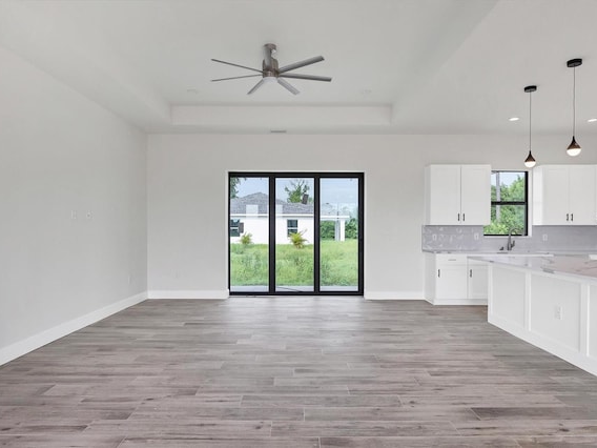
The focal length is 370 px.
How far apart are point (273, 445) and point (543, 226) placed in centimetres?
624

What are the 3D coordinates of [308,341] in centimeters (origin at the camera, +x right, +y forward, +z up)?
(11, 398, -127)

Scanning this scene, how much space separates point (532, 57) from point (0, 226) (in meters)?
5.05

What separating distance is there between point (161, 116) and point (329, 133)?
2.67 m

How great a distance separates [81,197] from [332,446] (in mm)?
4018

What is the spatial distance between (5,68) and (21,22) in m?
0.62

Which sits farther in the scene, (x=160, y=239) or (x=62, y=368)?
(x=160, y=239)

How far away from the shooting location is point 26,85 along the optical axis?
3.57 metres

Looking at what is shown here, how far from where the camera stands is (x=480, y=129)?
601 cm

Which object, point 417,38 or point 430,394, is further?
point 417,38

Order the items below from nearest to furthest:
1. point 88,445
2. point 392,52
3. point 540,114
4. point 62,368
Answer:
point 88,445, point 62,368, point 392,52, point 540,114

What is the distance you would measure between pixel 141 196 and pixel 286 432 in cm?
495

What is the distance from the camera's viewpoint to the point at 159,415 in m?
2.41

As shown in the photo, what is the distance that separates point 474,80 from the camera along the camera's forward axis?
3.97m

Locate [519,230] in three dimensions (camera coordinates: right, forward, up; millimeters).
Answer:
(3844, 6425, -119)

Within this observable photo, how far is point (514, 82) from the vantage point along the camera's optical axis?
159 inches

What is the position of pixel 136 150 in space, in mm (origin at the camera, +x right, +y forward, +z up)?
(-2622, 5934, 1180)

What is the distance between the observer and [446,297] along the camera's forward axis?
19.1ft

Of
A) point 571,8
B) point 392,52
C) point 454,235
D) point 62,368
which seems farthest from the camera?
point 454,235

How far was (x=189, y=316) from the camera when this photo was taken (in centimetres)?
511

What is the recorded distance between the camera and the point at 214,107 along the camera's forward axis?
18.9 feet

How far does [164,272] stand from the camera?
6.35 meters

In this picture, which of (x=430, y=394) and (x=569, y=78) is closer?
(x=430, y=394)
